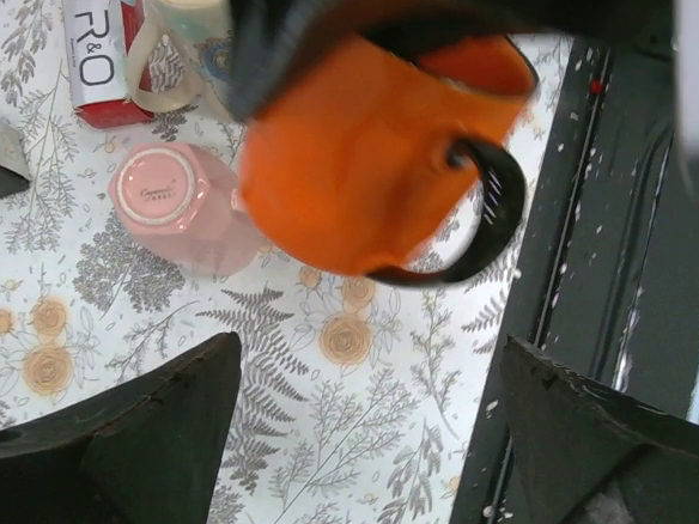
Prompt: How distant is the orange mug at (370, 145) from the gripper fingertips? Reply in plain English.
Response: roughly 0.058 m

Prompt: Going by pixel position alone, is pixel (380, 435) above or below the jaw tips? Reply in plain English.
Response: Pixel (380, 435) appears below the jaw tips in the 2D image.

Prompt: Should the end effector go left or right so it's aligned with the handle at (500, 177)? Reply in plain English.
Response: Right, as far as I can tell.

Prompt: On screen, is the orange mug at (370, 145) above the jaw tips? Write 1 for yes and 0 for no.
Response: 1.

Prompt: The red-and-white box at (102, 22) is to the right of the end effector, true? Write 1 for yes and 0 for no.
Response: 0

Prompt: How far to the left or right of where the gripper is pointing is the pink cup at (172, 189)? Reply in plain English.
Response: Should be 0.119 m left.

